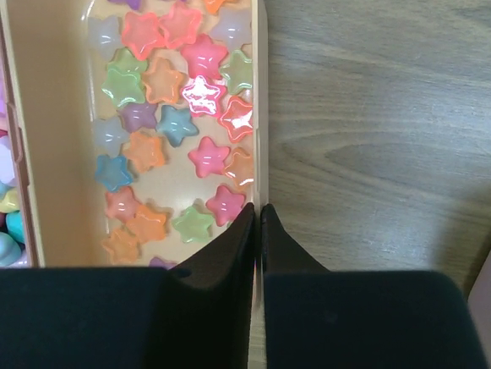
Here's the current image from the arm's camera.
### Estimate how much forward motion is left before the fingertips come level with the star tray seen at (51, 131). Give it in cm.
about 3.5 centimetres

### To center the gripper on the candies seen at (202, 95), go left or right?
left

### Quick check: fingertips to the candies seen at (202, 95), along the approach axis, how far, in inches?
about 2.1 inches

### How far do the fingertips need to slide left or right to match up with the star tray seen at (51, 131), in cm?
10.1 centimetres to the left

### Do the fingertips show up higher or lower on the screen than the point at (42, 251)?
higher

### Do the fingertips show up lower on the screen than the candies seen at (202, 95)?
yes

